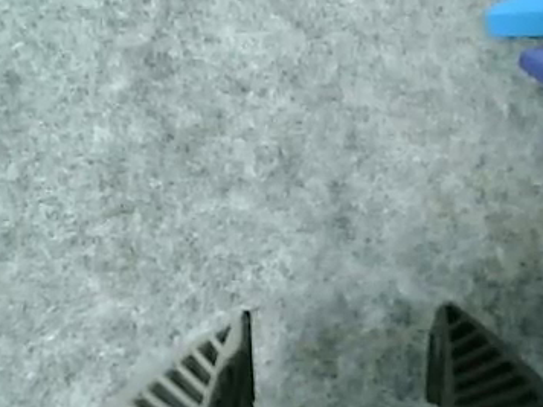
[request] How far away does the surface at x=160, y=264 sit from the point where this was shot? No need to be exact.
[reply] 16 cm
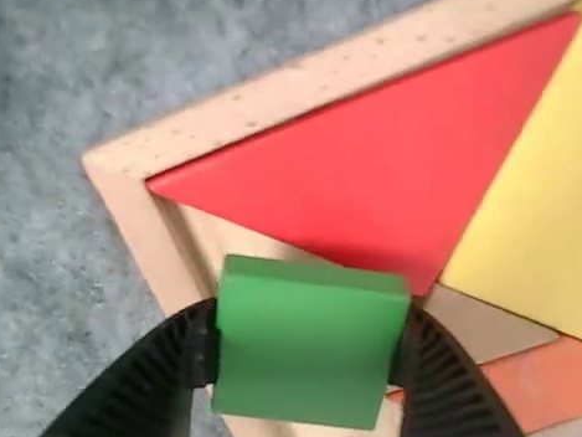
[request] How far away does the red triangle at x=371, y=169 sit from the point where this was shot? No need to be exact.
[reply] 13 cm
